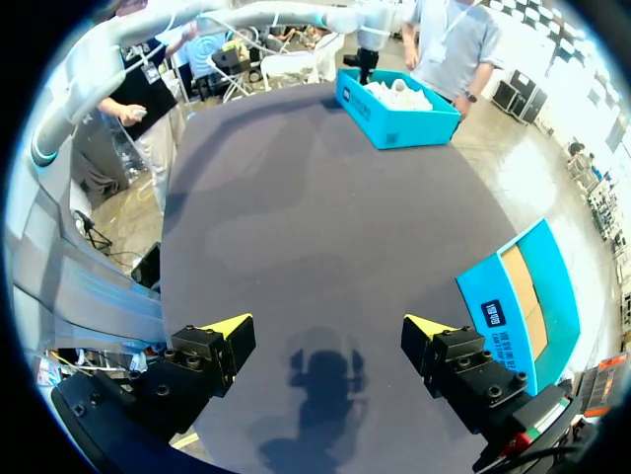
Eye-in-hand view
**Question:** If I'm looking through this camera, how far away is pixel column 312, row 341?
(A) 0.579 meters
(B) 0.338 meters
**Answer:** B

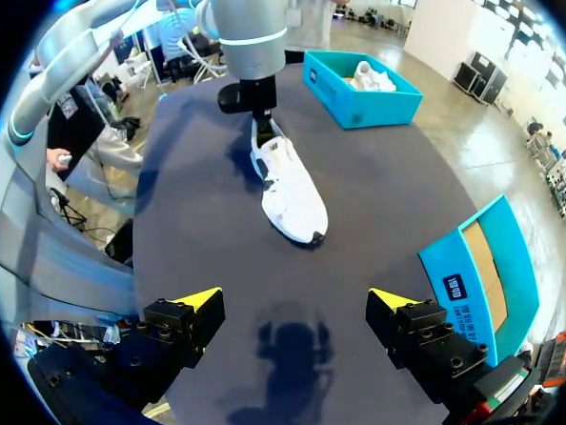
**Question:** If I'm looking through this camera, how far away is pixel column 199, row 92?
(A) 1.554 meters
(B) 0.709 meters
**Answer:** B

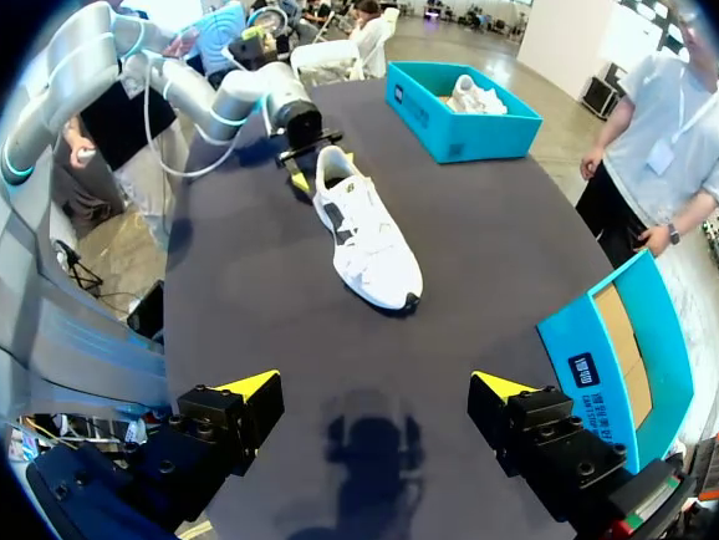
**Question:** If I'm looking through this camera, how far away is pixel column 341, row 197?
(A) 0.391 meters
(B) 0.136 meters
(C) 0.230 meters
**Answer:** A

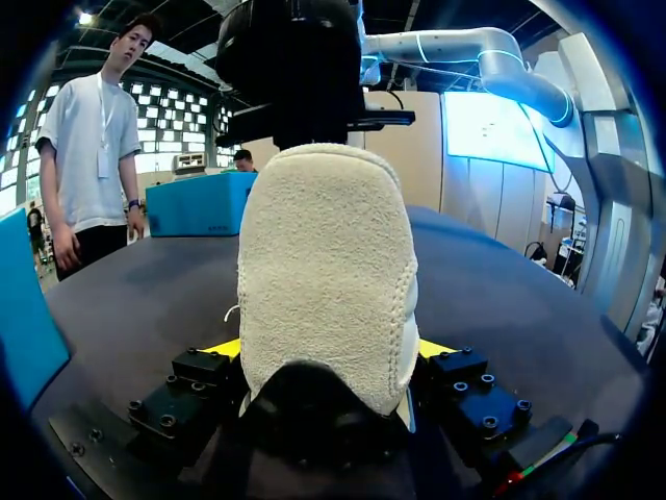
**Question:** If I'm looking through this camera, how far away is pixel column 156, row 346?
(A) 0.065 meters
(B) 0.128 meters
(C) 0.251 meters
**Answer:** B

